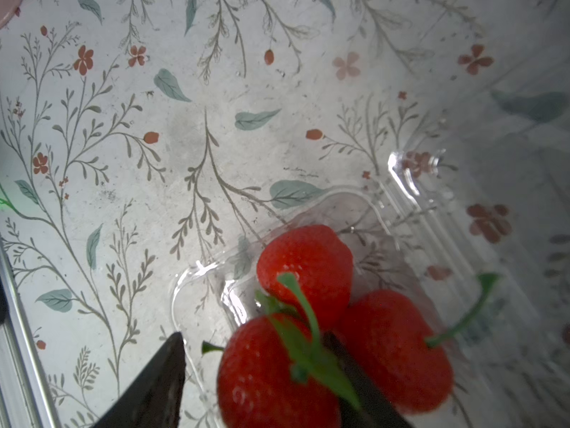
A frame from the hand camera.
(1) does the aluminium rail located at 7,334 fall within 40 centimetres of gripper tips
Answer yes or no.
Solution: Yes.
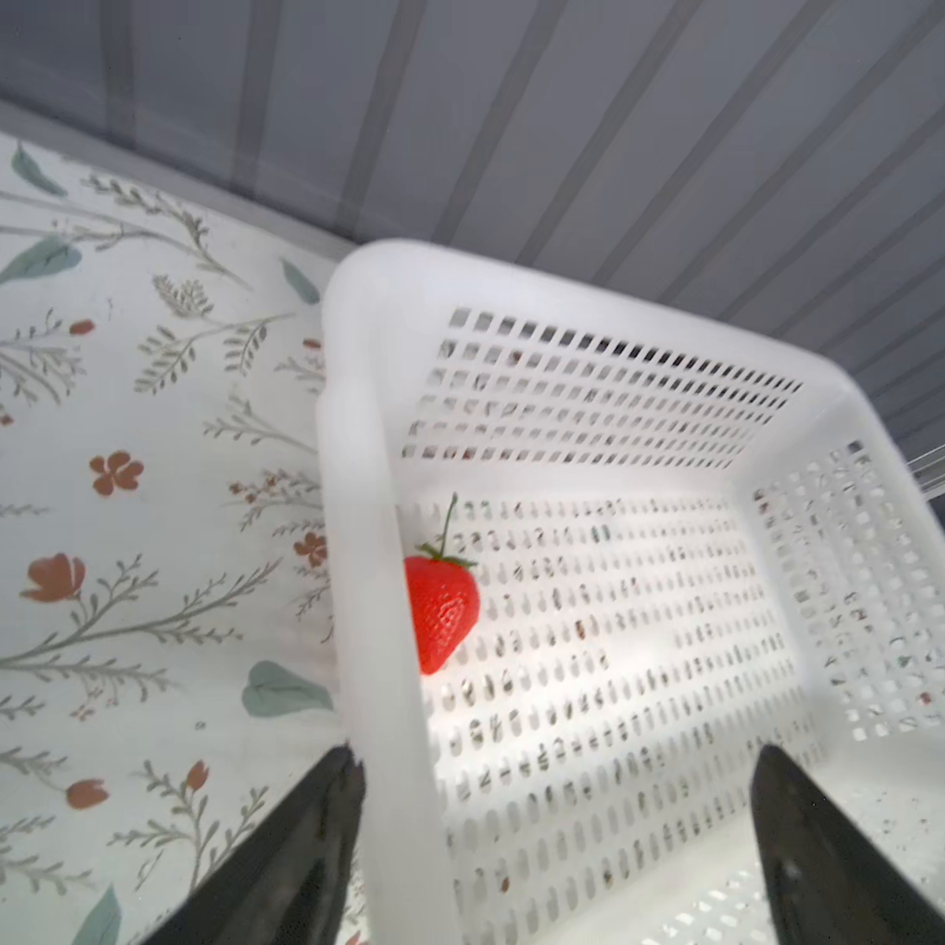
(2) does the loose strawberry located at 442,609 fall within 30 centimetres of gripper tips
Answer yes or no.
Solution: Yes.
